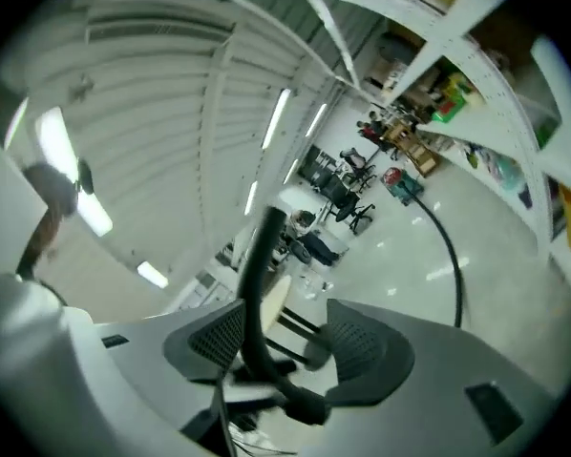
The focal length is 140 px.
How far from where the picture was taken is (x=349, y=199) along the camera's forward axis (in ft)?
8.635

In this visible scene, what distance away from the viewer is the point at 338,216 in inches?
106.10

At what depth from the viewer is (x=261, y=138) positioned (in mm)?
3241

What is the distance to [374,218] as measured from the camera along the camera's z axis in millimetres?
2275

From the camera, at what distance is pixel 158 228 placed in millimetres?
2129

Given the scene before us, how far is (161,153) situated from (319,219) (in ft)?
8.829

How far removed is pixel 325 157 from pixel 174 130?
536.7 centimetres

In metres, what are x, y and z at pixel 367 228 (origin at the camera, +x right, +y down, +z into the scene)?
(1.403, -0.003, 2.303)

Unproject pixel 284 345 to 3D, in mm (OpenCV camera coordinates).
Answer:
(-19, 1966, 2023)

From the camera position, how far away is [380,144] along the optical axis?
2820mm

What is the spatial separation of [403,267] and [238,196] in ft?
13.844

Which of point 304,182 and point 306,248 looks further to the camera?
point 304,182

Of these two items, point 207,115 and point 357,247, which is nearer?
point 207,115

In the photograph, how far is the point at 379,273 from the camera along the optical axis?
4.483 feet

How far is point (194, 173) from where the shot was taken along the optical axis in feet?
7.255

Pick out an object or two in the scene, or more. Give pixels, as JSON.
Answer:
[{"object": "tube", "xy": [252, 301]}]

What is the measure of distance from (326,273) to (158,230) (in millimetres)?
3238
